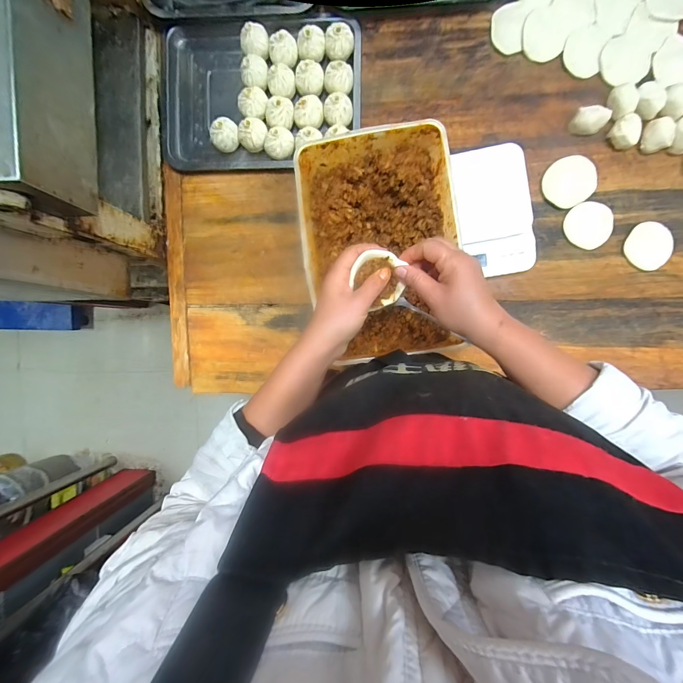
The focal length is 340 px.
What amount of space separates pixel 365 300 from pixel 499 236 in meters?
0.32

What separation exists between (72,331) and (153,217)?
125.3 cm

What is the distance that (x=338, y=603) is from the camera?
144 mm

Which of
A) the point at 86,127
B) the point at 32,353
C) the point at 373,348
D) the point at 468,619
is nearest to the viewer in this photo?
the point at 468,619

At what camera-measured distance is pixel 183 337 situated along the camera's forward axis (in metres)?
0.63

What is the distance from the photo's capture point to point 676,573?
0.399ft

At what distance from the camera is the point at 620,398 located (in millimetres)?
282

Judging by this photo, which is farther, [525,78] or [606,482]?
[525,78]

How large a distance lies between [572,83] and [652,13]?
5.97 inches

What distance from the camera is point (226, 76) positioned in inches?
23.65

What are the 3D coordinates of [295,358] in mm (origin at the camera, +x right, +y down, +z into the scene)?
(-46, 18, 340)

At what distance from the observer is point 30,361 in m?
1.54

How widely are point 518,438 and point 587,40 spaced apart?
72.2 centimetres

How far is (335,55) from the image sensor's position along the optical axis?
54.9 cm

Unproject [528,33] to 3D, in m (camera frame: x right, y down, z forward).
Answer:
(0.305, -0.502, 0.545)

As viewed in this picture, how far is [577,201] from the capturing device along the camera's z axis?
55.1 cm

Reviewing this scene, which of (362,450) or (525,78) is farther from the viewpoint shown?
(525,78)

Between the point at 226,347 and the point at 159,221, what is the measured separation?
0.26 m

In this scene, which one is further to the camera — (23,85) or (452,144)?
(452,144)

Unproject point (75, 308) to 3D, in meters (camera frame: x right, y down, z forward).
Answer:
(-1.123, -0.138, 1.452)

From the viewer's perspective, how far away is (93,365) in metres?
1.55

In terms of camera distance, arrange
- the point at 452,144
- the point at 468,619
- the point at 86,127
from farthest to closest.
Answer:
the point at 452,144
the point at 86,127
the point at 468,619

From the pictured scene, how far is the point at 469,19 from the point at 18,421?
2.08m
